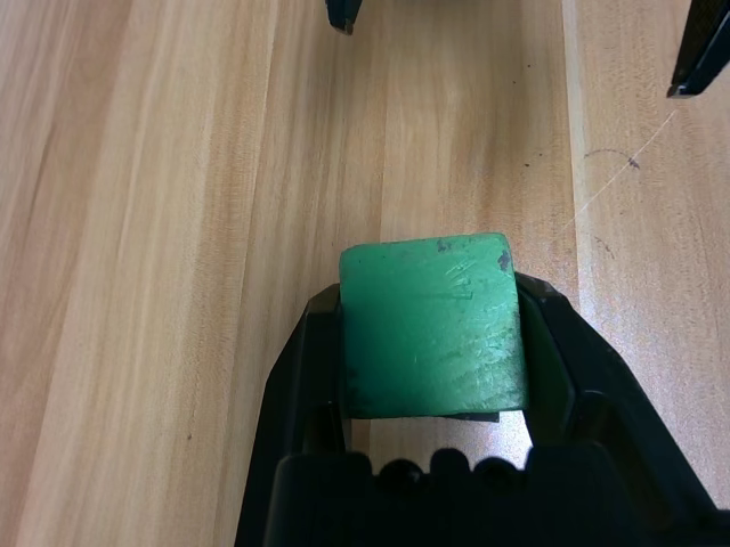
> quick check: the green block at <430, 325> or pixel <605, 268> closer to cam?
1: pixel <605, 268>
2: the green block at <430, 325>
2
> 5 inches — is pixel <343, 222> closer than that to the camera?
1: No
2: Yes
1
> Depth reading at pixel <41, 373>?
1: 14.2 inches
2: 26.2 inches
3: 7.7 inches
3
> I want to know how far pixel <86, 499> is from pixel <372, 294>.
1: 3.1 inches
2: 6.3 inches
2
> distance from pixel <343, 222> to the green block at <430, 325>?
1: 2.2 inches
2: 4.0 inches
2
